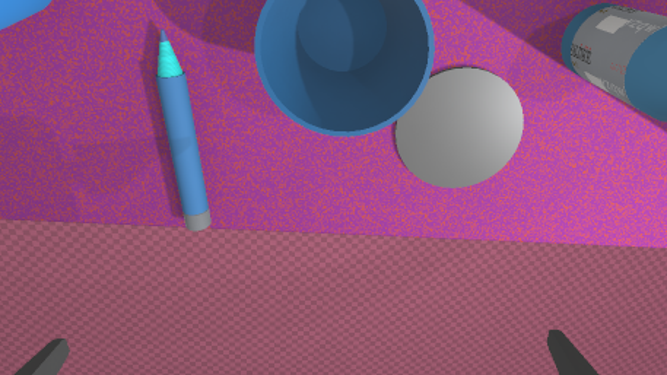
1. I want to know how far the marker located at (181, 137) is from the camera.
325 millimeters.
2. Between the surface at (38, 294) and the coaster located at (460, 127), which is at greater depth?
The surface at (38, 294).
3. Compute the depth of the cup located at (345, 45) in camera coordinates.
308 millimeters.
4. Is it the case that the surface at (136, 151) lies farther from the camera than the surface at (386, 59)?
Yes.
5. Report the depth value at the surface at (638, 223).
382 millimeters.
